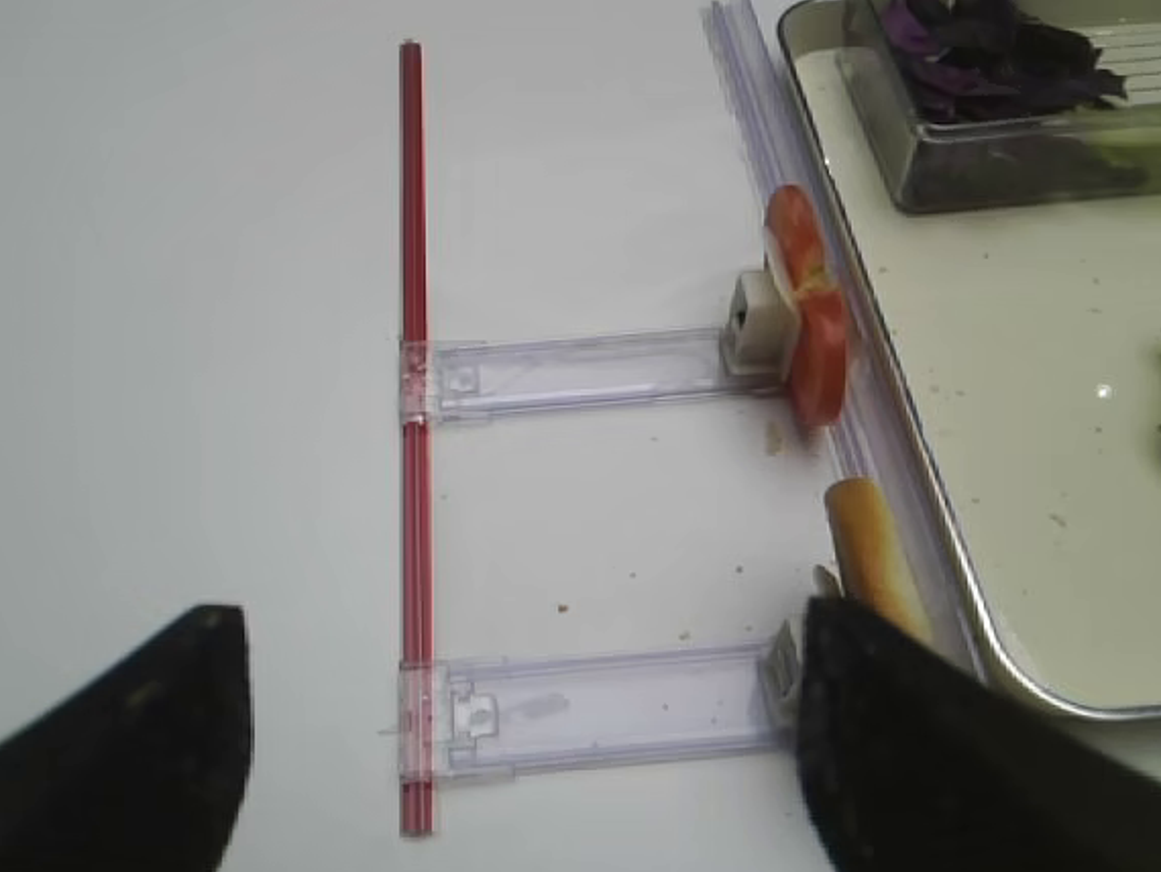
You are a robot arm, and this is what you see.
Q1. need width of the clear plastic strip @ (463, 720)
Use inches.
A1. 1.4

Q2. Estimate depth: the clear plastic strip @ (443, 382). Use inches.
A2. 16.1

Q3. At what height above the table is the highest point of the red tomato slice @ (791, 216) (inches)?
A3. 2.5

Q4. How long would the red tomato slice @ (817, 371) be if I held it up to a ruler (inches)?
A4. 1.9

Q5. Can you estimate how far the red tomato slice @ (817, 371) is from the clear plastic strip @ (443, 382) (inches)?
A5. 5.9

